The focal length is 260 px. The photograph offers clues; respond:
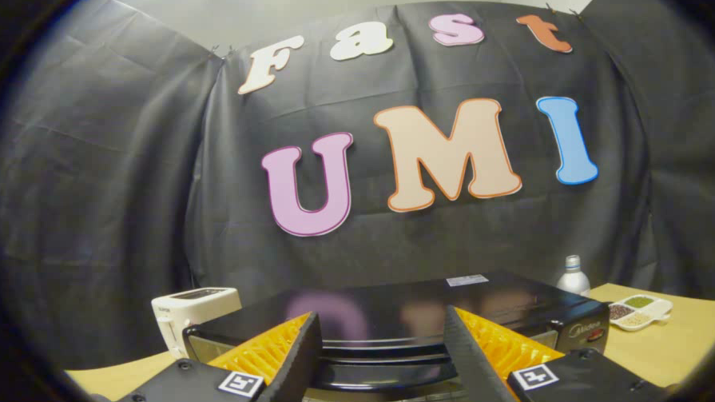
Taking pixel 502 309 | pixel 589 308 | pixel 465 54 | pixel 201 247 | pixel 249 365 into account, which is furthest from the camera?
pixel 201 247

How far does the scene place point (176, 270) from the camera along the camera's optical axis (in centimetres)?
70.1

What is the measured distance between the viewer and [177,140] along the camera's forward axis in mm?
802

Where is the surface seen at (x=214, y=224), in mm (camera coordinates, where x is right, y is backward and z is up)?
(-495, -802, -87)

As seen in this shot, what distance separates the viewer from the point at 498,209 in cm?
59.2

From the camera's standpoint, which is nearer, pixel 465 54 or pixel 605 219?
pixel 605 219

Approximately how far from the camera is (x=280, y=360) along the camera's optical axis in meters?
0.087

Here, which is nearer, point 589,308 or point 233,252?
point 589,308

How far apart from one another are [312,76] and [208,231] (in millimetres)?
708

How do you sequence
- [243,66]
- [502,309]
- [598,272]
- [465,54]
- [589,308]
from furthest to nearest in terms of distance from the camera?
[243,66] > [465,54] > [598,272] > [502,309] > [589,308]

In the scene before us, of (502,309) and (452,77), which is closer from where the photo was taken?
(502,309)

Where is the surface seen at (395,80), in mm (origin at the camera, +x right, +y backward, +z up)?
(106, -711, 422)

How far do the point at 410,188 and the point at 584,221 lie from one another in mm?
515

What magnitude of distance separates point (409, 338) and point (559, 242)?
0.633m

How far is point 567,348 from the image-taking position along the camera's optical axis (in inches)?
4.11

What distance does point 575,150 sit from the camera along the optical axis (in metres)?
0.536

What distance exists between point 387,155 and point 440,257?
335 mm

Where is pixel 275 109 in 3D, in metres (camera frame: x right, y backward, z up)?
(-0.296, -0.839, 0.370)

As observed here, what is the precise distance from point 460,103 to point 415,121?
14.8cm

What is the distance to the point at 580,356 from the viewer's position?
4.9cm

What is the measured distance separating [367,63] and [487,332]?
0.888 meters

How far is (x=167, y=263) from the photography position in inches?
26.58

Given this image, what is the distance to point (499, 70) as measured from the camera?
62.2cm
